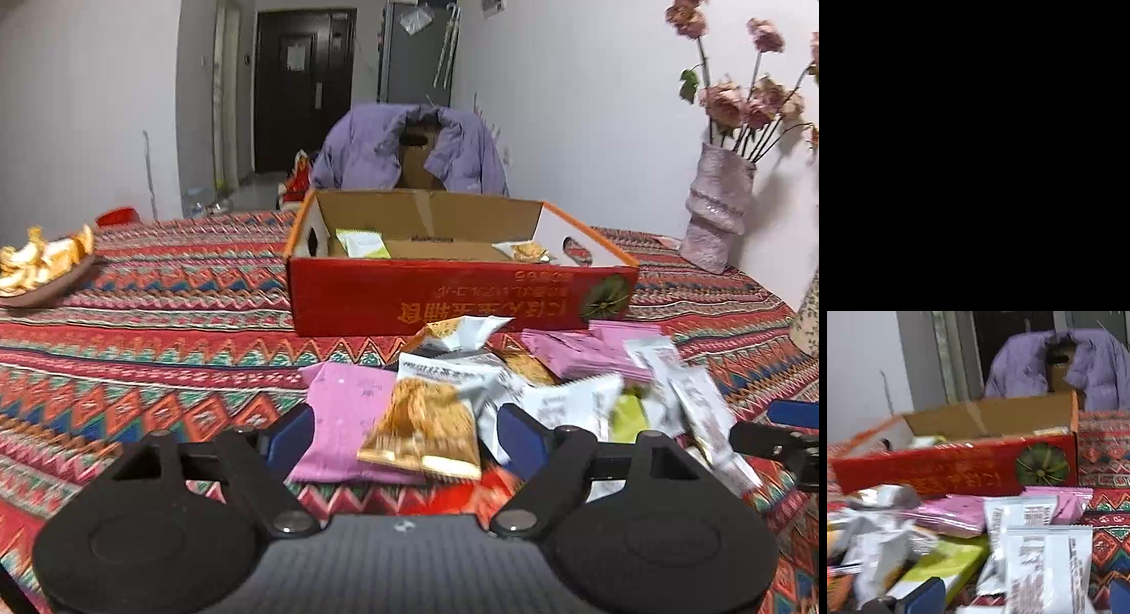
### What is the depth value of the green packet at (946, 563)? (Unit: cm) A rough figure will do. Reply in plain English.
That's 24 cm.

### What's the distance from my viewpoint to the grey-white packet at (1048, 574)? (Unit: cm) A rough figure will do. Reply in plain English.
19 cm, roughly.

### Quick one: depth of the spot at (1073, 611)? (Unit: cm) A rough figure will do. Reply in plain English.
Depth: 17 cm.

### Between the green packet at (946, 563) and the grey-white packet at (1048, 574), what's the distance? (Unit: cm) A rough figure will do. Reply in plain English.
That's roughly 8 cm.

### Depth reading at the spot at (973, 359)? (Unit: cm) A rough figure will do. Reply in plain English.
Roughly 461 cm from the viewpoint.

